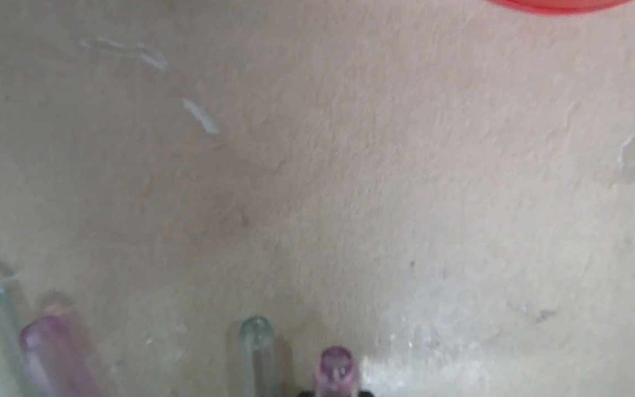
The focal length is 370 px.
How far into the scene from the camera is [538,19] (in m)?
0.09

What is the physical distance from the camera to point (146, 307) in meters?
0.09

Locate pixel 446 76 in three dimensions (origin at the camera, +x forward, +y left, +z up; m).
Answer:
(0.086, -0.030, 0.027)

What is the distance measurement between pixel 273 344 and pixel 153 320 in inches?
1.14

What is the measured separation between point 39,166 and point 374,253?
0.08 metres

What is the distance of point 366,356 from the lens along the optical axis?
9.7 centimetres

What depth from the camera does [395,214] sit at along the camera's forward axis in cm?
9.1

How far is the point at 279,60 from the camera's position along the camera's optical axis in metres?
0.08

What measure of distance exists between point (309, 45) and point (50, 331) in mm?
83

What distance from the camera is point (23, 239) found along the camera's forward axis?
87mm

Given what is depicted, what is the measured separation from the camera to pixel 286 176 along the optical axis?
0.09 metres

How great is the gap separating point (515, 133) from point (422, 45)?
31mm

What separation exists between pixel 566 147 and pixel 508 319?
1.78 inches

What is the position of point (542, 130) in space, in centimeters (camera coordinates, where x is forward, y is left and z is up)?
(9.0, -5.7, 1.6)

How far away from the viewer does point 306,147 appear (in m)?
0.09

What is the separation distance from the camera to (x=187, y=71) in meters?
0.08

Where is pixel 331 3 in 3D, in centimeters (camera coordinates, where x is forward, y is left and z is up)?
(8.2, -0.3, 4.0)

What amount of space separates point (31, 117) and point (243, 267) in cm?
5.3
